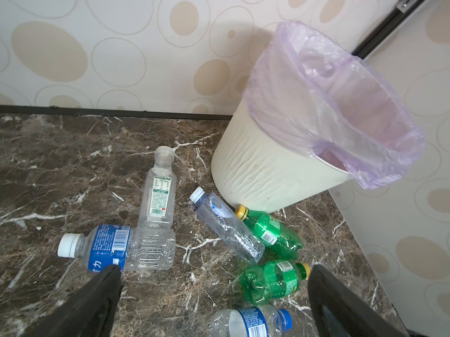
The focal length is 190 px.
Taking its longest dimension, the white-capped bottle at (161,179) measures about 16.2 centimeters.
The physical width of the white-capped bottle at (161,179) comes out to 5.5 centimeters.
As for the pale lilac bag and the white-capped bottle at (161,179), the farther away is the white-capped bottle.
